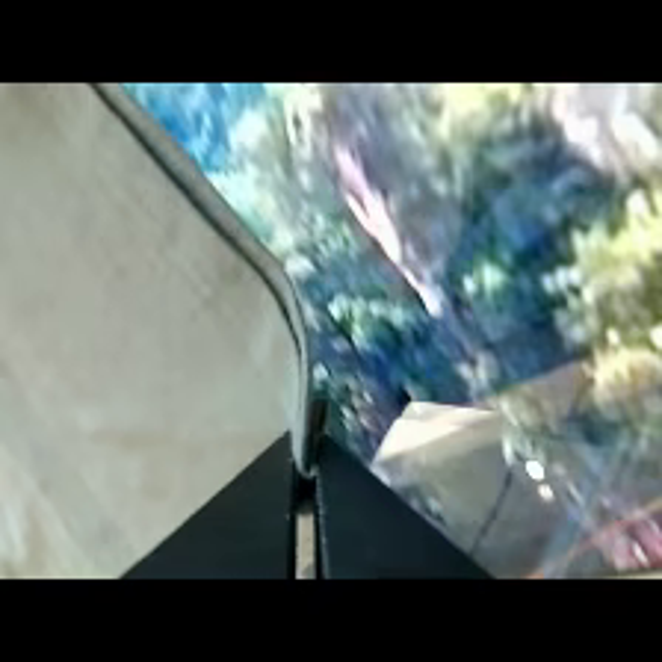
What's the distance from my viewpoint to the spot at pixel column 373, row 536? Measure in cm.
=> 11.0cm
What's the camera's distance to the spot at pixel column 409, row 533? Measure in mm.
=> 110mm
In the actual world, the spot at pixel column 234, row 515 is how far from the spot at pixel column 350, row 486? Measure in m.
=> 0.025m
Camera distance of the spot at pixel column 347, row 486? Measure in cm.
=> 13.0cm
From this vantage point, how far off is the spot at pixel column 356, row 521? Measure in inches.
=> 4.5in
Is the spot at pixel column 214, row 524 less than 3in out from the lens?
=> No
